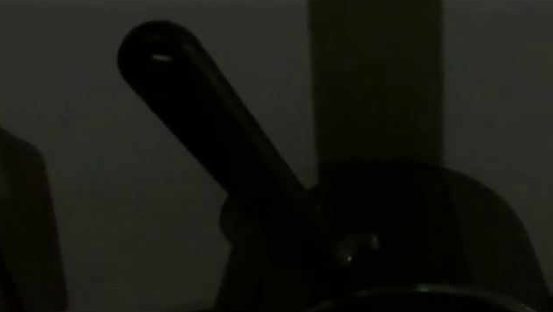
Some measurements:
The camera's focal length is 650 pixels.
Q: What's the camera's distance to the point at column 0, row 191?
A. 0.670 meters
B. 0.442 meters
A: B
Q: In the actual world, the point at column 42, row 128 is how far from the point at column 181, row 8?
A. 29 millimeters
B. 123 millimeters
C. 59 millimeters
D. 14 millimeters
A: B
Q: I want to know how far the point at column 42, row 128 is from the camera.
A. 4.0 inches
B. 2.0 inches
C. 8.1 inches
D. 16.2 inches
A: D
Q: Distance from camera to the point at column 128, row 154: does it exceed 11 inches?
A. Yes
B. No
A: A
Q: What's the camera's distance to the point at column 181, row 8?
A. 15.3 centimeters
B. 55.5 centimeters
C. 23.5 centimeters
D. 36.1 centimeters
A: D
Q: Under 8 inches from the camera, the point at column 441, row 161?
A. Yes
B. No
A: B
